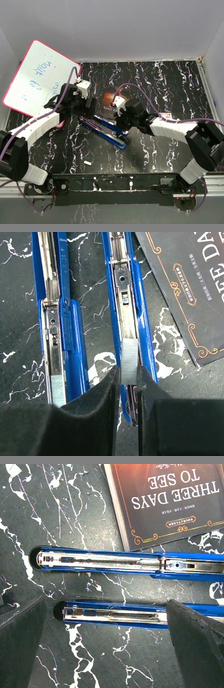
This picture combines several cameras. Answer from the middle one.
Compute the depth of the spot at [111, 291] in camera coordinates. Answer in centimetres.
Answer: About 16.8 centimetres from the camera.
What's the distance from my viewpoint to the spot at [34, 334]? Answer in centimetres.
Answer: 20.9 centimetres.
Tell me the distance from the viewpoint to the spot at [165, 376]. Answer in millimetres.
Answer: That's 185 millimetres.
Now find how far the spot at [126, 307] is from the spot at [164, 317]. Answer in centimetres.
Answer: roughly 4.2 centimetres
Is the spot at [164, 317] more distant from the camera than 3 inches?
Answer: yes
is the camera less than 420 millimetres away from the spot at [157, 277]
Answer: yes
